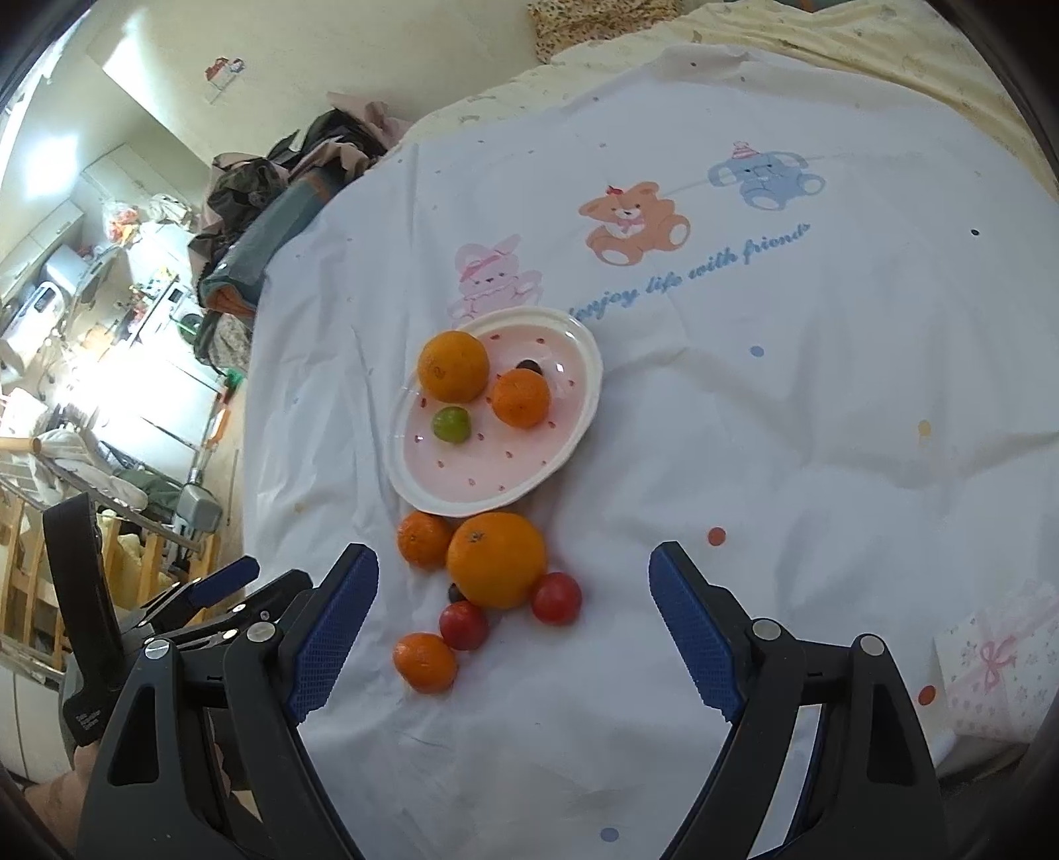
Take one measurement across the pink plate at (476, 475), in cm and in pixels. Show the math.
Actual size ≈ 19.3 cm
Edge pixels: (405, 500), (582, 325)
Size in pixels = √((582 - 405)² + (500 - 325)²) = 249 px
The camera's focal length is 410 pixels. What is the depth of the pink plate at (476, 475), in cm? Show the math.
Depth = focal length · actual size / size in pixels = 410 · 19.3 / 249 = 31.8 cm
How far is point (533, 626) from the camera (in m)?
0.233
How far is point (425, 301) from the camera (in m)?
0.448
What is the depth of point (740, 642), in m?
0.067
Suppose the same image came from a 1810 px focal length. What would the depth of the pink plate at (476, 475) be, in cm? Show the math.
Depth = focal length · actual size / size in pixels = 1810 · 19.3 / 249 = 140.3 cm
